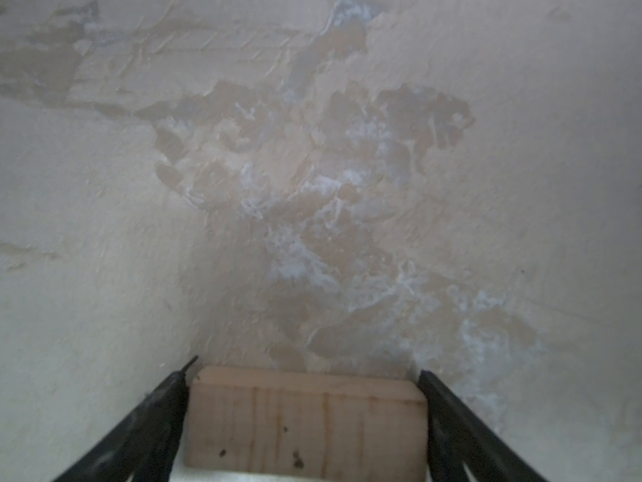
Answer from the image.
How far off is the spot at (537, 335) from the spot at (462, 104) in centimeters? roughly 8.8 cm
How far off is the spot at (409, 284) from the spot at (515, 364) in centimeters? roughly 4.6 cm
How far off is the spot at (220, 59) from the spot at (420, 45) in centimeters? roughly 8.4 cm
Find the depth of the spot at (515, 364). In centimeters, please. roughly 10.6 cm
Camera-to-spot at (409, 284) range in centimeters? roughly 10.6 cm
